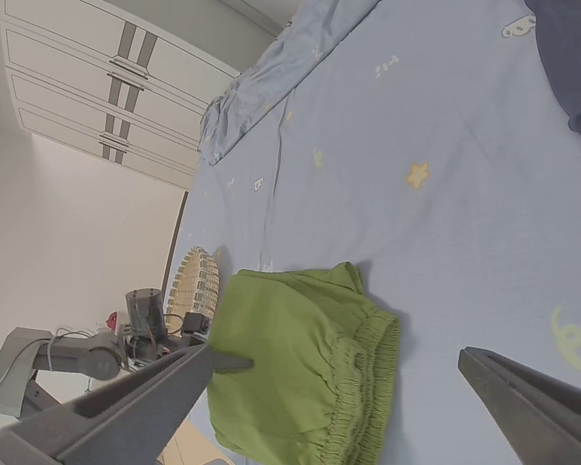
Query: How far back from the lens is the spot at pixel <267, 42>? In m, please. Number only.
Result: 1.455
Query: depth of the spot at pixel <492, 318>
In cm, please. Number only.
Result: 18.5
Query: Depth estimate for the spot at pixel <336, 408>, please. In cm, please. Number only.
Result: 24.3
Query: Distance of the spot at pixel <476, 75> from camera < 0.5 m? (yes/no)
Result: Yes
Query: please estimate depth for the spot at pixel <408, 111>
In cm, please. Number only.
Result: 33.1
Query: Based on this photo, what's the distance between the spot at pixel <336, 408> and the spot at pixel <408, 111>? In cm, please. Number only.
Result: 37.7
